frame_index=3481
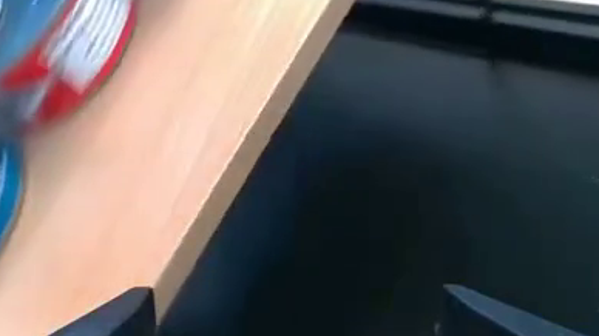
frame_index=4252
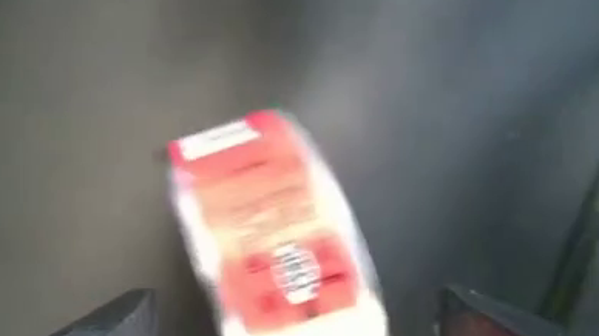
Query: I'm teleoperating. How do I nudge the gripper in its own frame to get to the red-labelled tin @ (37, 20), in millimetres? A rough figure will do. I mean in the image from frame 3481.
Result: left 87, up 60 and forward 92
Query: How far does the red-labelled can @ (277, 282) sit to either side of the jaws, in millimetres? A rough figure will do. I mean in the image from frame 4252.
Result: left 6
